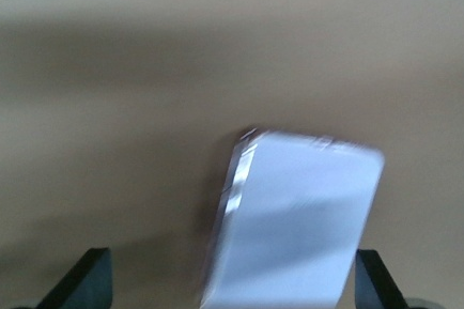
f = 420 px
- the pale lavender squarish phone side relative to gripper (left/right): Right
- distance camera to the pale lavender squarish phone: 20.2 centimeters
